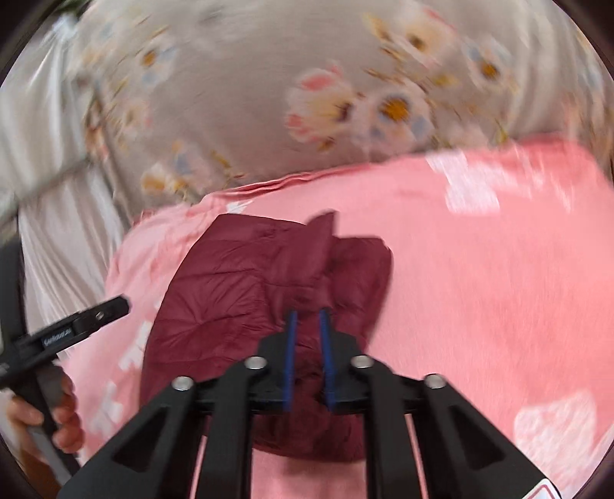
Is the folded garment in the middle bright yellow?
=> No, it's dark maroon.
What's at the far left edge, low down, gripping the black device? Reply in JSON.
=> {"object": "hand"}
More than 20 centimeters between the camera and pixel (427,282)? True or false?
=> True
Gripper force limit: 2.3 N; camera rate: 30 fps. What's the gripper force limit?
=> 2.3 N
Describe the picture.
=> A dark maroon folded garment lies on a pink cloth in front of a pale floral fabric backdrop, with black gripper jaws in the foreground and a hand holding a black device at the left.
